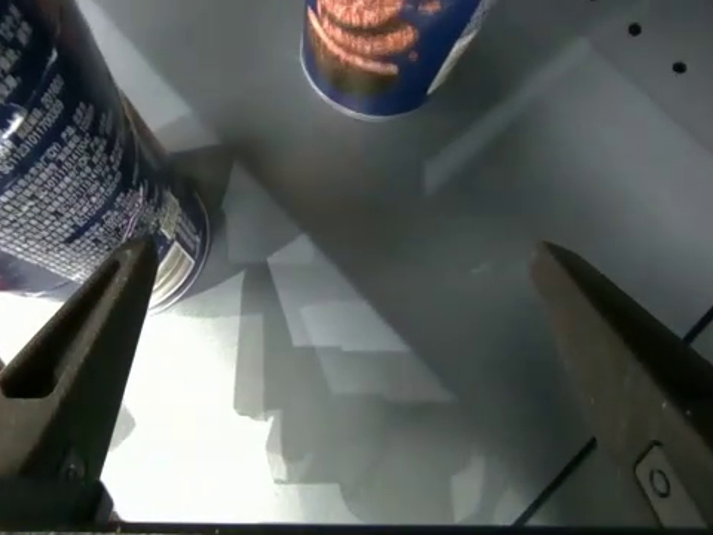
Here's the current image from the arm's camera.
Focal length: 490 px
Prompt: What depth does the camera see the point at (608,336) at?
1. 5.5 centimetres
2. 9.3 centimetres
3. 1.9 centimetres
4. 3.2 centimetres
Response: 2

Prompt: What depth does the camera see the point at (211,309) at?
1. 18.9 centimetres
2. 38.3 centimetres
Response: 1

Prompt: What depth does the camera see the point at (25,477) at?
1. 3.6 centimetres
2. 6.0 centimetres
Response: 2

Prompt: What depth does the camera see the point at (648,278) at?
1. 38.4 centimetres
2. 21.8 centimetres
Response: 2

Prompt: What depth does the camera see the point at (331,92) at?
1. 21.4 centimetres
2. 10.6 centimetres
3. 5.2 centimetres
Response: 1

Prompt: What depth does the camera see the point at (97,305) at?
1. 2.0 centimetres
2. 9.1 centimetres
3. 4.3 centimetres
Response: 2

